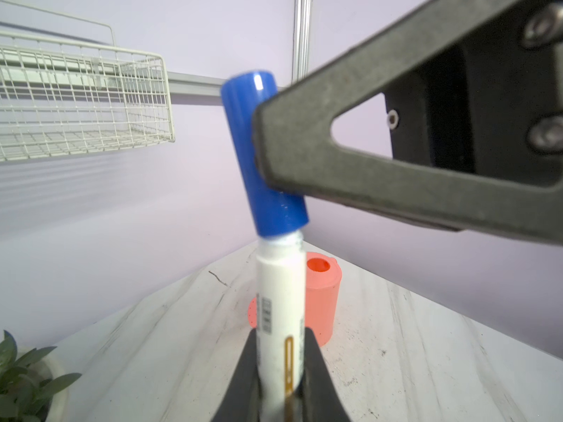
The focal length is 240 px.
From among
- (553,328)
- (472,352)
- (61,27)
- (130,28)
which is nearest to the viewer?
(61,27)

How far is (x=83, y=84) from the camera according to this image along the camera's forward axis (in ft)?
1.017

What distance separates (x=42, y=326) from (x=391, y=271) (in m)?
0.697

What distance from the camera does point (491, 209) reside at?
0.049m

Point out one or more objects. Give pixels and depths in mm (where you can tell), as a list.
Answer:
- table (427, 347): 408 mm
- blue cap (269, 204)
- white marker pen (279, 285)

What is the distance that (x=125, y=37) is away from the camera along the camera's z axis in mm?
352

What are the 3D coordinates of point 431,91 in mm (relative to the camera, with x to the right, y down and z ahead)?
(50, -37, 78)

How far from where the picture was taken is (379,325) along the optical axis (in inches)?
17.47

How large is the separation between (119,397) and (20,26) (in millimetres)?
448

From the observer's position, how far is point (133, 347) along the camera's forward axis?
38.5 centimetres

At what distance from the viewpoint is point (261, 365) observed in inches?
2.49

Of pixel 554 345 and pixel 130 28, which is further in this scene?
pixel 554 345

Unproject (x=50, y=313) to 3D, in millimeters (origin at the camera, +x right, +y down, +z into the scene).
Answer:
(-361, 150, 374)

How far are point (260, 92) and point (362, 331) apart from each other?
0.470 m

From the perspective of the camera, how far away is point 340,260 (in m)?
0.630

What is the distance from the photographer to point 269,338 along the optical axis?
0.061 meters

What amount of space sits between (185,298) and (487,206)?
1.704 feet

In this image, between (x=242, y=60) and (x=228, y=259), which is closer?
(x=242, y=60)
